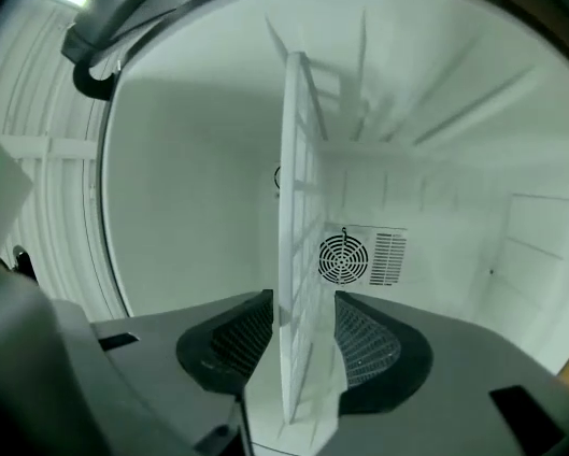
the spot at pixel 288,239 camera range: 3.6 in
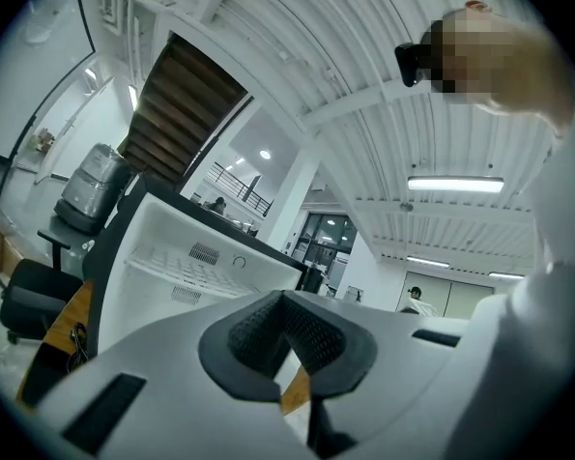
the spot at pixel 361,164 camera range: 78.0 in
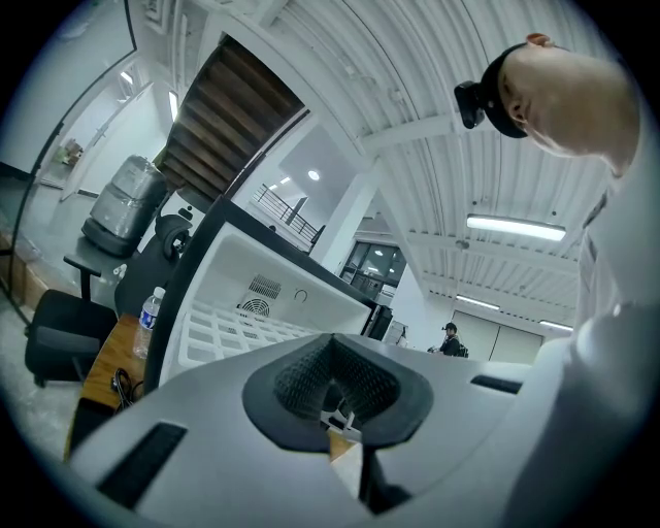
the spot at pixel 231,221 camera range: 6.0 in
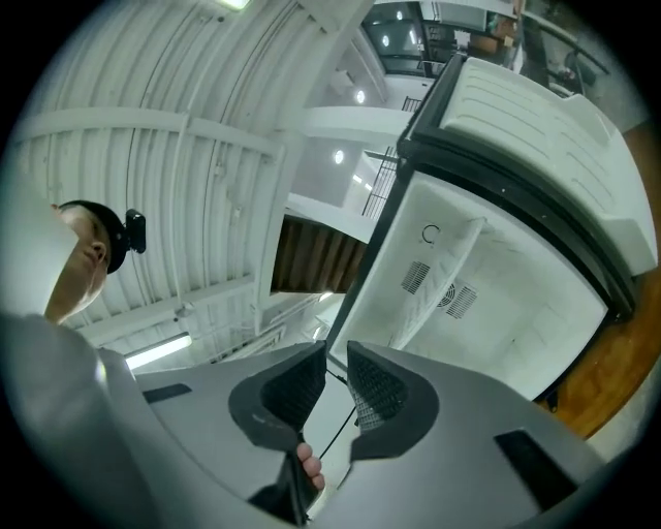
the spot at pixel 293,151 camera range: 58.9 in
